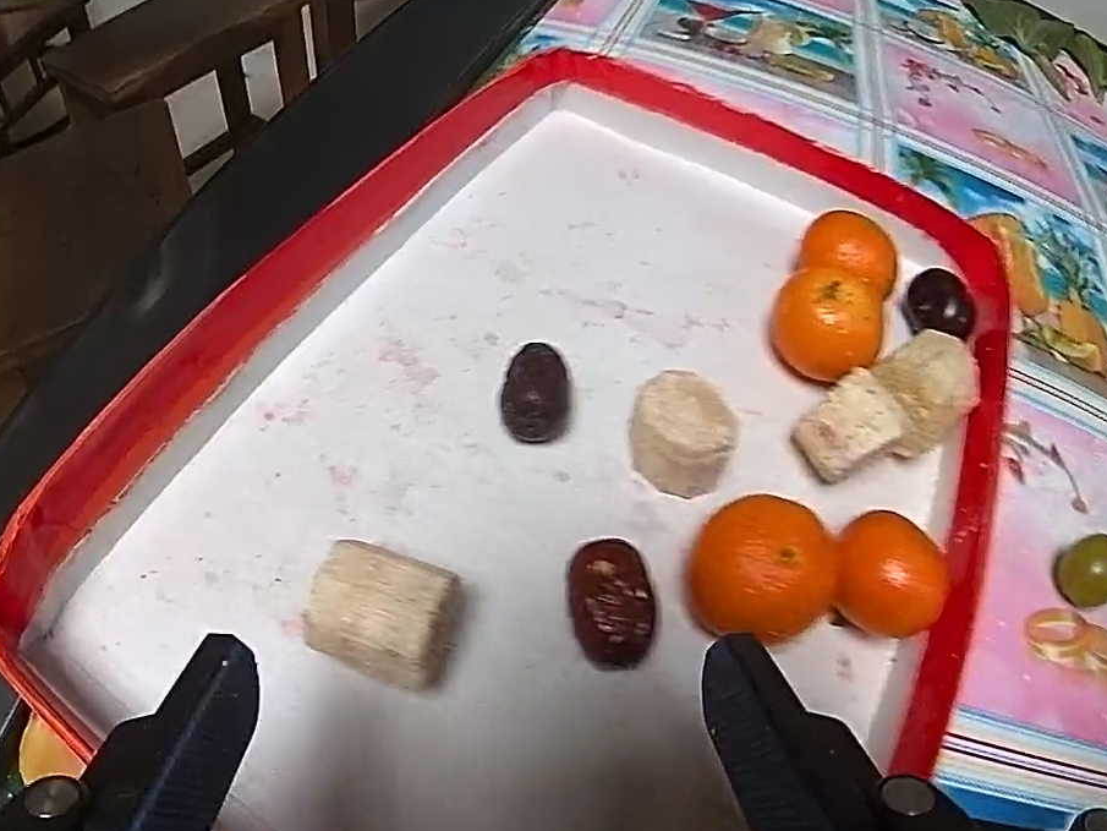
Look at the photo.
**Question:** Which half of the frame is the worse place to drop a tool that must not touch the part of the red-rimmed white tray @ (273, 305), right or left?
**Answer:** left

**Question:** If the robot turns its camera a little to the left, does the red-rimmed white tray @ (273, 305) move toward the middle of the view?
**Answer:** yes

